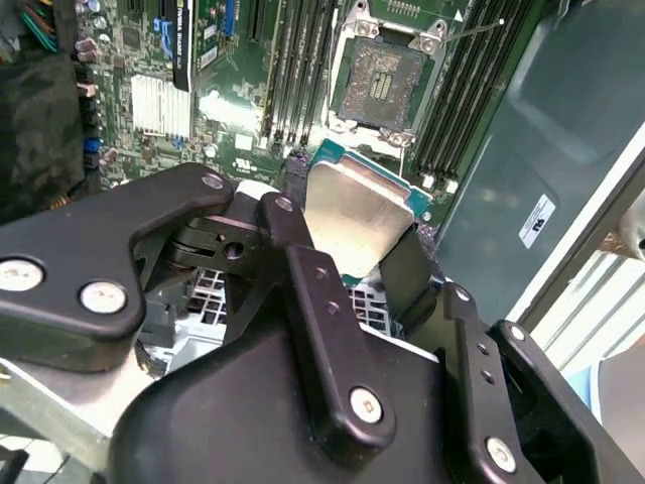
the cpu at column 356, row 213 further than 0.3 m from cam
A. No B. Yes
A. No
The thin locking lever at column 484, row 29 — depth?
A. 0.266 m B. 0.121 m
A. 0.266 m
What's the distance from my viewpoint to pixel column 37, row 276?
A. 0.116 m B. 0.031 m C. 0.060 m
C. 0.060 m
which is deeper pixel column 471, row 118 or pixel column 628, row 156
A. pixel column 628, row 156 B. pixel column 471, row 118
B. pixel column 471, row 118
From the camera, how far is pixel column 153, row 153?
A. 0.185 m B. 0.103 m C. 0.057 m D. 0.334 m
D. 0.334 m
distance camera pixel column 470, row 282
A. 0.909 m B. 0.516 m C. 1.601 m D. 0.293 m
D. 0.293 m
